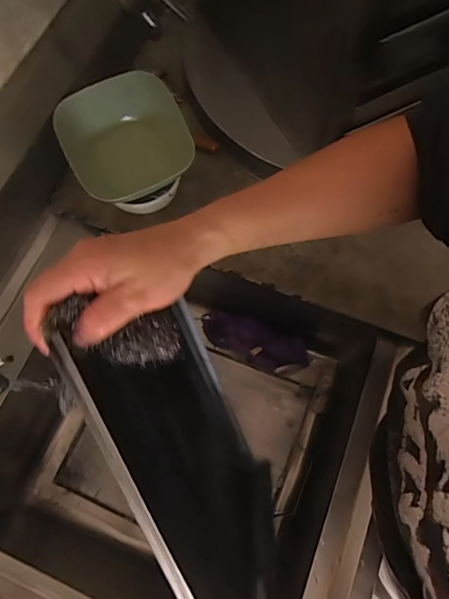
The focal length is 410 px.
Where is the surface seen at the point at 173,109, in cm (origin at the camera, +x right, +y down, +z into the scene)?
(-6.4, -24.1, 52.2)

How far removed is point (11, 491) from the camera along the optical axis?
643mm

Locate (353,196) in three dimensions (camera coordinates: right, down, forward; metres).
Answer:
(0.098, -0.079, 0.313)

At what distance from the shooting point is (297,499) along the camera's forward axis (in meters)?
0.630

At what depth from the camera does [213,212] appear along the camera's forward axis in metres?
0.286

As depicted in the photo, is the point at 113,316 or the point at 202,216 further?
the point at 202,216

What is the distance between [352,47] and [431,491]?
1.214 ft

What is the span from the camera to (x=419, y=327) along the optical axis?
50.3cm

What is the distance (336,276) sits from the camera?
0.533m

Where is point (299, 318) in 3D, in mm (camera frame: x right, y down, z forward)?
(131, 32, 710)

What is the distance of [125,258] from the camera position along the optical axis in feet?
0.813

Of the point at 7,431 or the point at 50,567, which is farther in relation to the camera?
the point at 7,431

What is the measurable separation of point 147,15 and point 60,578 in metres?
0.661

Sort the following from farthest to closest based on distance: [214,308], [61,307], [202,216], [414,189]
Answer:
[214,308] > [414,189] > [202,216] > [61,307]

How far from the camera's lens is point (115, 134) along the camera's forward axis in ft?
1.709

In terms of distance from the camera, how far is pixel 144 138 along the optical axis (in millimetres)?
533

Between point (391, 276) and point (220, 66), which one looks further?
point (220, 66)

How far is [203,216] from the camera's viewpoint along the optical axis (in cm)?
28.3

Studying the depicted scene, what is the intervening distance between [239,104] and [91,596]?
0.658 meters

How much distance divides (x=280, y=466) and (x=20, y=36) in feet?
2.264

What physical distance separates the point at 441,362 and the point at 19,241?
0.532m

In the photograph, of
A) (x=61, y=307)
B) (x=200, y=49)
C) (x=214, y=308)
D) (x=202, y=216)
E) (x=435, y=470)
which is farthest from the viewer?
(x=214, y=308)

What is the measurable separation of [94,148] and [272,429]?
494 mm
